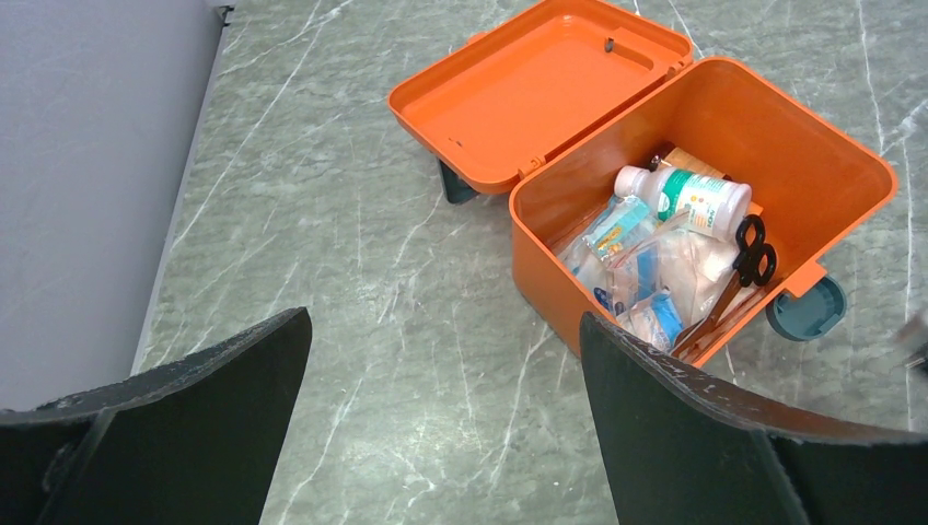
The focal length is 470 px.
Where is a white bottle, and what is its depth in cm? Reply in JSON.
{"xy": [674, 190], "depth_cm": 36.9}
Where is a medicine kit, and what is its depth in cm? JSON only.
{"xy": [558, 103], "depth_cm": 38.9}
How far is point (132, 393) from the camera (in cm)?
8.0
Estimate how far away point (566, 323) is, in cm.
35.4
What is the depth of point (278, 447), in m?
0.125
